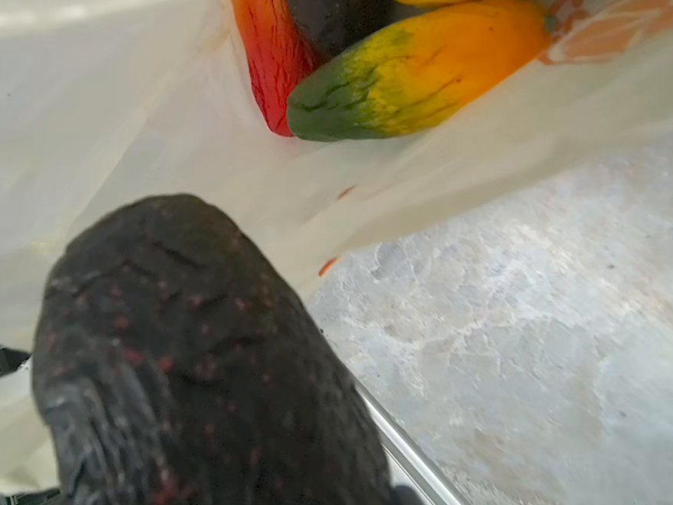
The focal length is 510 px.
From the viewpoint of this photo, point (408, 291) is thirty-one centimetres away.
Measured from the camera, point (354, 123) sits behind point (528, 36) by three centimetres.
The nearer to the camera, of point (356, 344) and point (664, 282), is point (664, 282).
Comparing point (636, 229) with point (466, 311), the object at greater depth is point (466, 311).
